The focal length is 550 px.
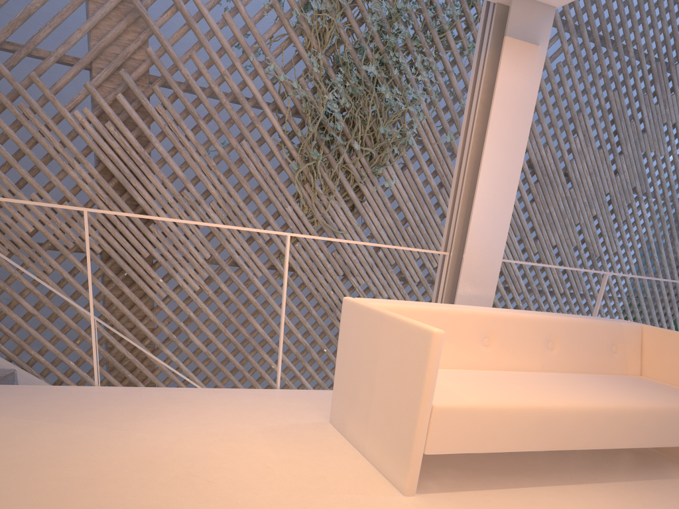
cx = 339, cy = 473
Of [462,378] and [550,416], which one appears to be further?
[462,378]

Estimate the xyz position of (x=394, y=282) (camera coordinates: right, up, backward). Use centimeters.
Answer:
(35, 122, -348)

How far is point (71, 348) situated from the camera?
9.16 ft

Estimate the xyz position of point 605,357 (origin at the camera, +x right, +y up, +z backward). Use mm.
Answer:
(799, 349, -1638)

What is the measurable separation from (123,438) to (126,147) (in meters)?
1.98

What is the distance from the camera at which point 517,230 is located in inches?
146

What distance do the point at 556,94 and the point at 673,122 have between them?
1.17 meters

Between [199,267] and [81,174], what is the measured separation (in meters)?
0.65

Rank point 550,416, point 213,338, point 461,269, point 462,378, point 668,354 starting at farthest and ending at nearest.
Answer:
point 213,338, point 461,269, point 668,354, point 462,378, point 550,416

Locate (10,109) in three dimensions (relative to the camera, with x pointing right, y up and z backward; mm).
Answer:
(-1400, 1552, -2320)

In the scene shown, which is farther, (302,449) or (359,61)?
(359,61)

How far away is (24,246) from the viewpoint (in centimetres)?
253

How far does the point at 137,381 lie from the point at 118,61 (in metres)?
1.46

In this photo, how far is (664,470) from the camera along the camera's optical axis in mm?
1507

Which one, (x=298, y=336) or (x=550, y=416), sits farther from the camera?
(x=298, y=336)

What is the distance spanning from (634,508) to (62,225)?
2.68m

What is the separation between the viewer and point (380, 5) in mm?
2848

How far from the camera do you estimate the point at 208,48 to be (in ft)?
8.33

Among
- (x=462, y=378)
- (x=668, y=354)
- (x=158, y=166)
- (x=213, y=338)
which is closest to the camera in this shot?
(x=462, y=378)

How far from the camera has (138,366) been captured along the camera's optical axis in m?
2.97

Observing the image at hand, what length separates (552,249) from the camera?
3914 millimetres

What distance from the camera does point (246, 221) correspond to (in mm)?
2916

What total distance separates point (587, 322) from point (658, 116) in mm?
3428
